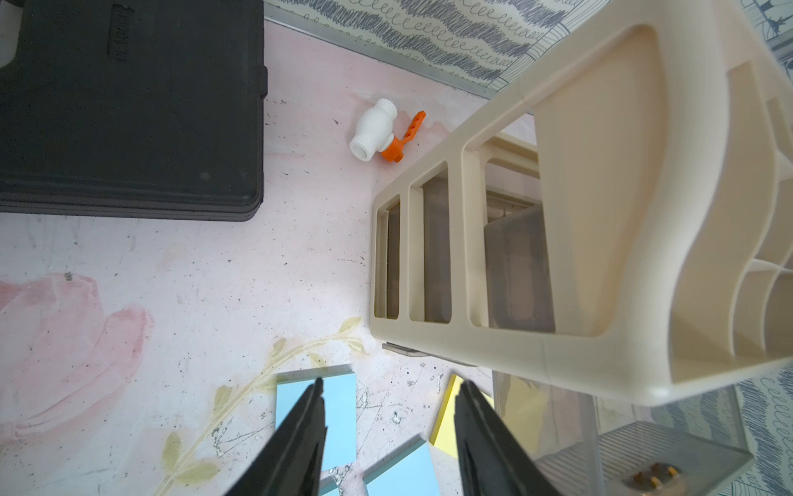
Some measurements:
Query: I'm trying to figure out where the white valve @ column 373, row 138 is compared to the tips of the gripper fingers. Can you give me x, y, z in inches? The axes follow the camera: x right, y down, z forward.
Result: (-0.8, -6.4, 9.2)
